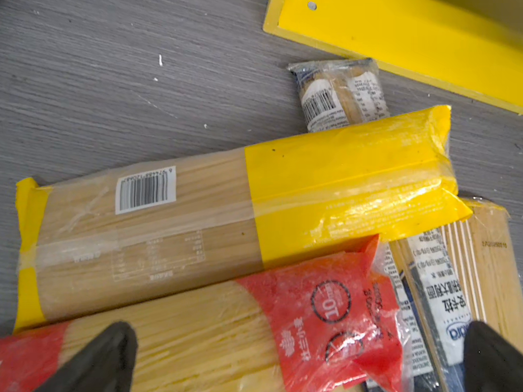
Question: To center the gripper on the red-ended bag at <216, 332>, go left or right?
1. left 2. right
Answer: 1.

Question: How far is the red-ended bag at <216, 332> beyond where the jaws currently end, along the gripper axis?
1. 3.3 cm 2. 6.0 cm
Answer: 2.

